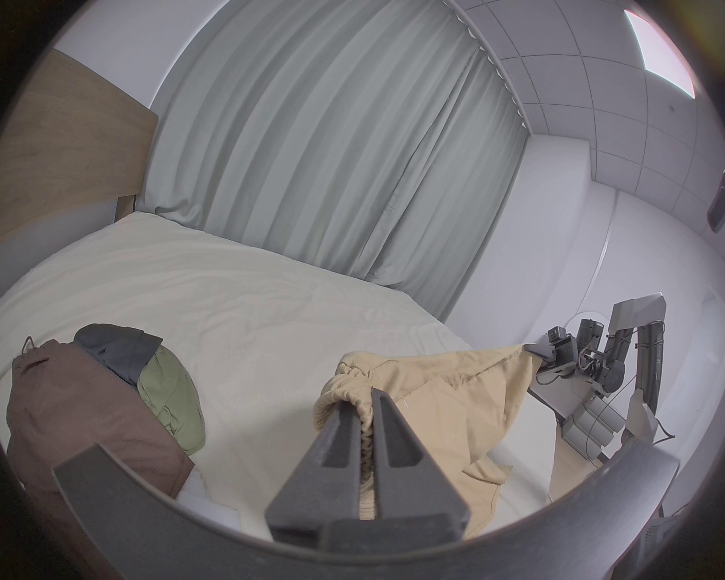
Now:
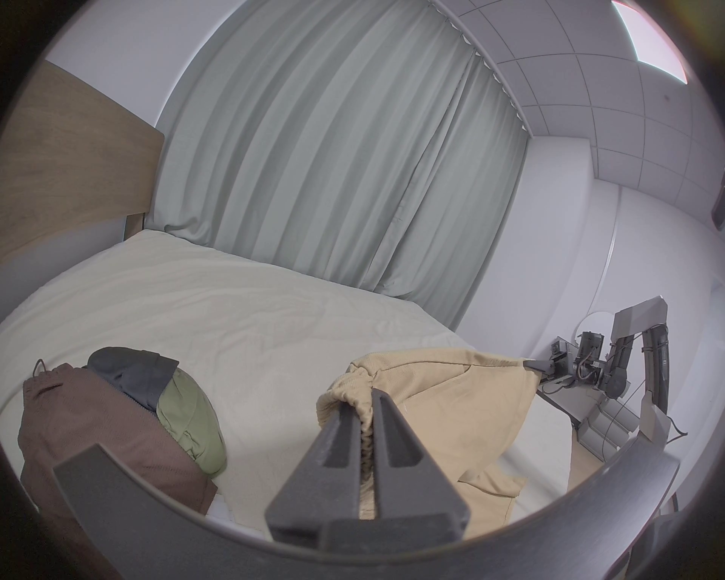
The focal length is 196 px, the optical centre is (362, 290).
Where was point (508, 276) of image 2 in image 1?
[499, 271]
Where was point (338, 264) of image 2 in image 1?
[329, 251]
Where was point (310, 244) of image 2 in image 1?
[302, 230]
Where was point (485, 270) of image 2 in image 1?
[477, 264]
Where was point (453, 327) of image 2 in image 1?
[443, 319]
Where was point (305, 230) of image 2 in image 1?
[296, 215]
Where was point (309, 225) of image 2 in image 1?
[300, 210]
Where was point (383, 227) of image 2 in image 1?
[376, 215]
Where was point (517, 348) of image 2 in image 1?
[506, 341]
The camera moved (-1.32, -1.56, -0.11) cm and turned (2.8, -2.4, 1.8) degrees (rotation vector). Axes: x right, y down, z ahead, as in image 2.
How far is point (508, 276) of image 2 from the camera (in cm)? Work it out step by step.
Same point in image 1: (499, 271)
Lens distortion: too large to triangulate
Estimated depth ≈ 177.0 cm
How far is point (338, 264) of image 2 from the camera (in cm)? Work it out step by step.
Same point in image 1: (329, 251)
Lens distortion: small
Without the rotation = (329, 251) rotated by (-2.8, 2.4, -1.8) degrees = (337, 262)
Shift in y = 262 - 264 = -2 px, too small to triangulate
Estimated depth ≈ 130.0 cm
